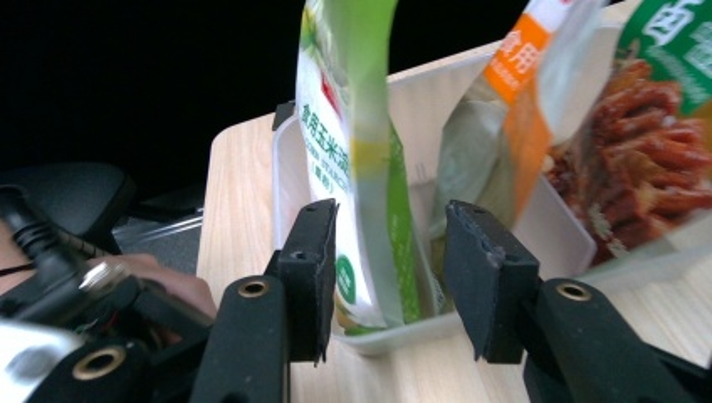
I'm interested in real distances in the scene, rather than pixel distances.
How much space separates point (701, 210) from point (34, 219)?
0.763 ft

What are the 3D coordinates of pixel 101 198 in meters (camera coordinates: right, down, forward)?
(-0.216, -0.002, 0.309)

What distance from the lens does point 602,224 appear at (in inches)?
7.53

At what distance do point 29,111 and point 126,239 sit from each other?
569 mm

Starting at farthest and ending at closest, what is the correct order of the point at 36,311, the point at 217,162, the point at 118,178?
the point at 217,162
the point at 118,178
the point at 36,311

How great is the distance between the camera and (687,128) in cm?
15.6

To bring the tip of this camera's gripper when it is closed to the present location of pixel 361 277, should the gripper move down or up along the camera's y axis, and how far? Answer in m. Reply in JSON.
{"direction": "down", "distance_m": 0.026}

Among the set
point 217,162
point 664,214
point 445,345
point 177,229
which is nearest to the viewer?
point 664,214

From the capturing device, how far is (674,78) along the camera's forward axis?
17.4 cm

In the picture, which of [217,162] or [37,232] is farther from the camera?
[217,162]

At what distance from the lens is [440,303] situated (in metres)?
0.205

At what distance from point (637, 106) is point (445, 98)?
10.8 centimetres

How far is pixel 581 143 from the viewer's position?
0.769 ft

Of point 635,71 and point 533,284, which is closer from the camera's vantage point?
point 533,284

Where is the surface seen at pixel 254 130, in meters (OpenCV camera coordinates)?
(-0.113, -0.080, 0.408)

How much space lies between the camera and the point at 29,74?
76.0cm

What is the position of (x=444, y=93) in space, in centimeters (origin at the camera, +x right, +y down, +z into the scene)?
(6.1, -7.4, 25.1)

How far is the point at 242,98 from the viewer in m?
0.894

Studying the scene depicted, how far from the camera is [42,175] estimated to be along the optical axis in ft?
1.095

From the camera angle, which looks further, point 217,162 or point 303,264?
point 217,162

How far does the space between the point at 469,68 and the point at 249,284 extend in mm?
223

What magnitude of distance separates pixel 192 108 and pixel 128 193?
2.086 ft

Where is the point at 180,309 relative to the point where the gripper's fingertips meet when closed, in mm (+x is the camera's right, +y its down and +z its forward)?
(-72, 33, 18)

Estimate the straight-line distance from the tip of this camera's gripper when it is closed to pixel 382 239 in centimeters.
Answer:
3.3

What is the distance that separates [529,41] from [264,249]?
23.4 centimetres

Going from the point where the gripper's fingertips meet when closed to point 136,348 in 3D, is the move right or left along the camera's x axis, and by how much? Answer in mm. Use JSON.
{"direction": "left", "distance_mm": 42}

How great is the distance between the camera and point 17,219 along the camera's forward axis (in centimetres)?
10.5
